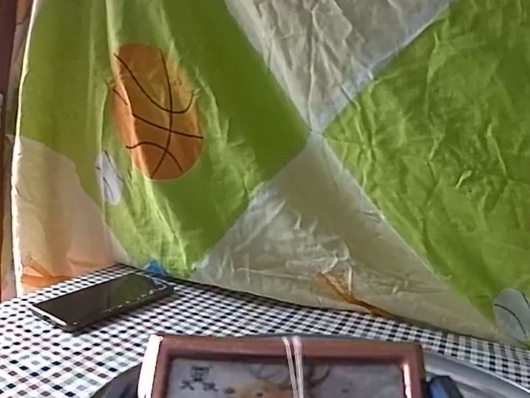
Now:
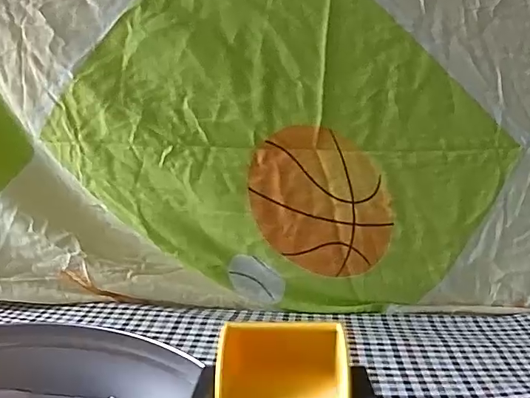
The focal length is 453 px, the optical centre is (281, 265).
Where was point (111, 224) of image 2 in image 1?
[380, 234]
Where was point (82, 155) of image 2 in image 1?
[372, 161]
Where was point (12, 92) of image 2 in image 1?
[295, 78]
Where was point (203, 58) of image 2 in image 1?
[510, 88]
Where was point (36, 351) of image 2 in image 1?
hidden
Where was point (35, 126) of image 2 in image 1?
[319, 120]
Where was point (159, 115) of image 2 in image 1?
[462, 137]
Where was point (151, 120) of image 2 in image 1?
[453, 140]
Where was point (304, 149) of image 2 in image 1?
out of view
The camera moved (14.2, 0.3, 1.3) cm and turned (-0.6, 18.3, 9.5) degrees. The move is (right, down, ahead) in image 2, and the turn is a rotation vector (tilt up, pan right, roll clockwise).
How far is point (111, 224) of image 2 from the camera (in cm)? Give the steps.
Same point in image 1: (380, 234)
Lens distortion: too large to triangulate
Depth by eye ≈ 47.4 cm
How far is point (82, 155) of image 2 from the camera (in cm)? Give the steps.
Same point in image 1: (372, 161)
Lens distortion: too large to triangulate
Depth by eye ≈ 44.3 cm
